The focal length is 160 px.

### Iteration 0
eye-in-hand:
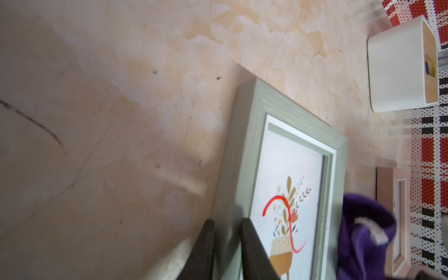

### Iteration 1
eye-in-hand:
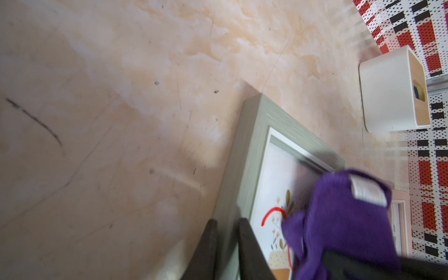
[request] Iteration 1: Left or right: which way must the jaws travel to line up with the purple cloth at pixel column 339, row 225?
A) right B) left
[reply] A
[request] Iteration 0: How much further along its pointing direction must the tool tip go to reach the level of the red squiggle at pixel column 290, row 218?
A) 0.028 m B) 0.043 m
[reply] A
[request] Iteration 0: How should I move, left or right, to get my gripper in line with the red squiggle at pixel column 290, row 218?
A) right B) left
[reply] A
